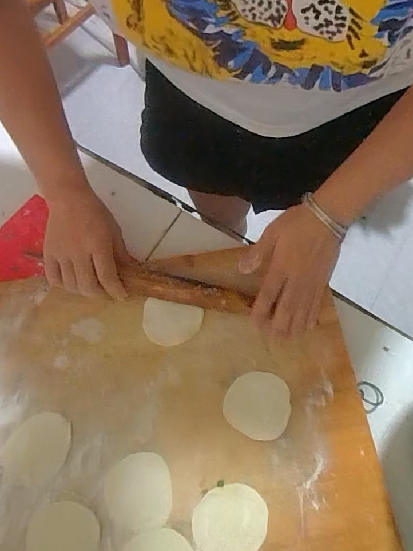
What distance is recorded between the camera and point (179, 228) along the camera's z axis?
1.637 feet

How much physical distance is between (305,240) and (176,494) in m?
0.295

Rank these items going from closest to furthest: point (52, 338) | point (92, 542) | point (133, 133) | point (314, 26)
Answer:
1. point (314, 26)
2. point (92, 542)
3. point (52, 338)
4. point (133, 133)

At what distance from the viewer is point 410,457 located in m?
0.411

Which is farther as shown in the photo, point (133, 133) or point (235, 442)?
point (133, 133)

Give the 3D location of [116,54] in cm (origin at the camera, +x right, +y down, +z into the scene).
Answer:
(-35.4, -87.3, 145.8)

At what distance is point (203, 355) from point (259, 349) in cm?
6.3

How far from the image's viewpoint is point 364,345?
456mm

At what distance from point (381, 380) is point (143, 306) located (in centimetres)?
29.7

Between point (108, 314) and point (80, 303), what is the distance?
0.036m

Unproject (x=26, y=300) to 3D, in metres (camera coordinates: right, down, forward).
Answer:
(-0.211, 0.030, 0.433)

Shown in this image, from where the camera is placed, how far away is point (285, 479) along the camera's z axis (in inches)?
14.95

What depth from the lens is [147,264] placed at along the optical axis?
0.454 metres

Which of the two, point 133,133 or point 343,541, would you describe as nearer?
point 343,541

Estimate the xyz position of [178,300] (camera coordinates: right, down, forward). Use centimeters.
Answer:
(-3.1, 2.8, 40.8)

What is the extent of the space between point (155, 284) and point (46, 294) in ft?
0.445

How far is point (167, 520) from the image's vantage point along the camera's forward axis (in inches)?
14.40

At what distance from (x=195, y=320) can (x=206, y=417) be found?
0.349 feet

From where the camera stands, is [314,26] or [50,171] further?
[50,171]

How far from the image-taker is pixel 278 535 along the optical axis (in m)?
0.362

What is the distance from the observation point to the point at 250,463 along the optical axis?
1.260ft

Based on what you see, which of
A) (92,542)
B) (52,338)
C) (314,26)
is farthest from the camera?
(52,338)

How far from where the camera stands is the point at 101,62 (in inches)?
57.12
